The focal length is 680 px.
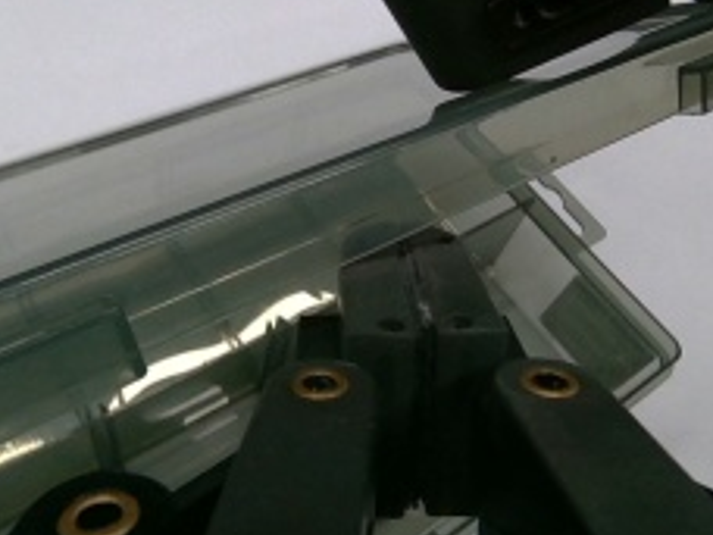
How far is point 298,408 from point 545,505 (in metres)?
0.025

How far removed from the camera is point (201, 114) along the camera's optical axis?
0.846 ft

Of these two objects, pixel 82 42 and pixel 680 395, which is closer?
pixel 680 395

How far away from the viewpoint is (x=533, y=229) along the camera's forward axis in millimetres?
222

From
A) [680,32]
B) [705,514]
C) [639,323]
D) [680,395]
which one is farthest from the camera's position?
[680,395]

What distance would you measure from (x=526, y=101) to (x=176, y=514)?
0.074 m

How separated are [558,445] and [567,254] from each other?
0.160m

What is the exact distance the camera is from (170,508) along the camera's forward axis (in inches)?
2.38

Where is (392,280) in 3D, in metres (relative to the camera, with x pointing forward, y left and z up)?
(0.094, -0.005, -0.002)

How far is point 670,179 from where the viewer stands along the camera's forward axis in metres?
0.302

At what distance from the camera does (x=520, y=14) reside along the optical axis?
10.4 cm

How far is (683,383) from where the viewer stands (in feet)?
0.792

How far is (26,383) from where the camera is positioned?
74 mm

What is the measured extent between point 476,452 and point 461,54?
61mm

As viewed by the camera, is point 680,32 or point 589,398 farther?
point 680,32

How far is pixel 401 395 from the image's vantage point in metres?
0.082

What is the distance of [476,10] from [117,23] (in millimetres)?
223

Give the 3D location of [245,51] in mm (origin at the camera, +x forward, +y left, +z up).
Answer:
(288, 47, 91)

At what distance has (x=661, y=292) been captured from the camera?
0.263 m

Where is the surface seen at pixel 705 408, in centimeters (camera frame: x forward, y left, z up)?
(23.7, -12.2, -4.9)

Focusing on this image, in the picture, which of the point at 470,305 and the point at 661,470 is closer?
the point at 661,470

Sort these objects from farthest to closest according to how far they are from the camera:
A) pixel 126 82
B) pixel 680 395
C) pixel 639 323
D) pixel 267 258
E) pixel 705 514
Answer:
pixel 126 82
pixel 680 395
pixel 639 323
pixel 267 258
pixel 705 514

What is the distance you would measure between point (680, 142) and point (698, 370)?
0.122m
